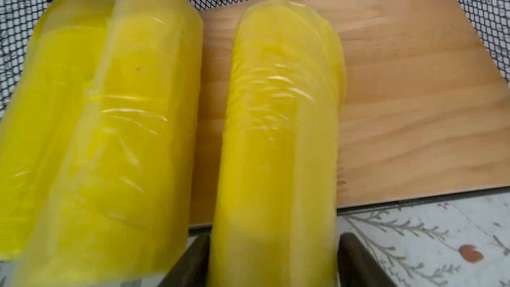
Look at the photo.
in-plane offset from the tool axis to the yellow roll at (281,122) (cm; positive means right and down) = 0.0, -4.6
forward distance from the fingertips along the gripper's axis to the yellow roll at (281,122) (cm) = 1.3
